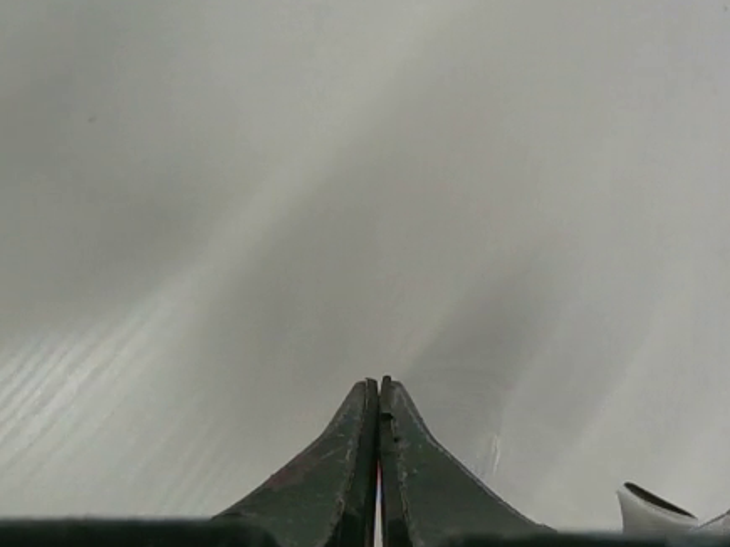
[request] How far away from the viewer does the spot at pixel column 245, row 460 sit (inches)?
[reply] Depth: 8.6 in.
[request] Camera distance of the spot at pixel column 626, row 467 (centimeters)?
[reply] Roughly 36.6 cm from the viewpoint.
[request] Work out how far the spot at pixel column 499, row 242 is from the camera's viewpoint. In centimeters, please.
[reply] Close to 26.5 cm.
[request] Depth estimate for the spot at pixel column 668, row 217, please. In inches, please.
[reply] It's 13.1 in away.
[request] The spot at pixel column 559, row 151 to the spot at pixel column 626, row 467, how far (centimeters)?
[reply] Somewhere around 20.0 cm.
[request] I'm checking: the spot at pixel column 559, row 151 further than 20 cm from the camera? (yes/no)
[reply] yes
